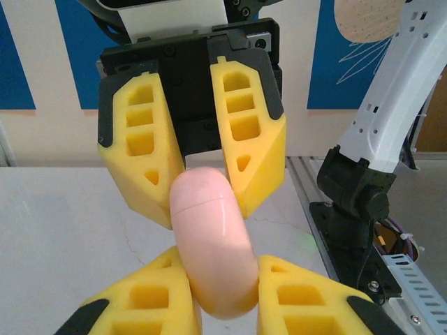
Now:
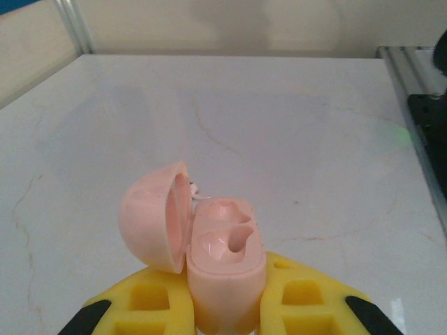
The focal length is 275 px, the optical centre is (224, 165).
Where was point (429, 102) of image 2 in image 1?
[325, 209]
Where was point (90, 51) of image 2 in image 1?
[8, 164]
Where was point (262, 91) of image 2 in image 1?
hidden
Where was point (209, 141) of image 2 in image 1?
[138, 264]
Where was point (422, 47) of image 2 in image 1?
[313, 157]
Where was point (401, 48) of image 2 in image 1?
[299, 158]
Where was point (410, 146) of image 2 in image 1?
[316, 252]
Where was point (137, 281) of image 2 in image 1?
on the gripper
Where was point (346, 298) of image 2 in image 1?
on the gripper
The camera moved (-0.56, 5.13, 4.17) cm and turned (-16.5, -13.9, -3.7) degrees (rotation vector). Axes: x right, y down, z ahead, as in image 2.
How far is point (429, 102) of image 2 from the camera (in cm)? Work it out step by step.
Same point in image 1: (325, 209)
Lens distortion: small
With the camera's turn undone = (325, 209) rotated by (16.5, 13.9, 3.7) degrees = (408, 139)
Disparity in y = 139 - 102 = 37 px
Pixels from centre = 139 - 165 = -26 px
Depth = (focal length · move down - pixels from centre · move ahead) / disparity = (275 · 5.13 - (-26) · 4.17) / 37 = (1410.75 - (-108.42)) / 37 = 1519.17 / 37 = 41.1 cm
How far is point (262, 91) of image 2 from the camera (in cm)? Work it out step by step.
Same point in image 1: hidden, so can't triangulate
Depth by eye ≈ 48.3 cm
